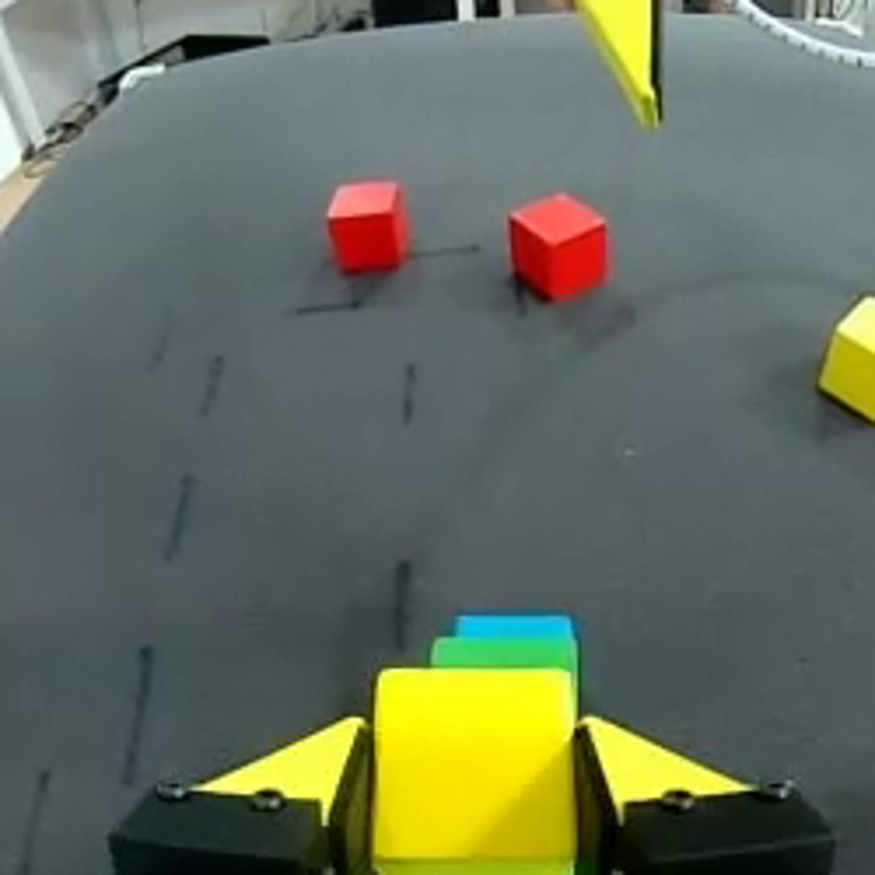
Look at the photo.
Subtracting the camera distance of the red cube at column 558, row 239 from that of the yellow cube at column 474, row 740, is the result negative or positive?
negative

Which statement about distance from the camera is true: the red cube at column 558, row 239 is nearer or the yellow cube at column 474, row 740 is nearer?
the yellow cube is nearer

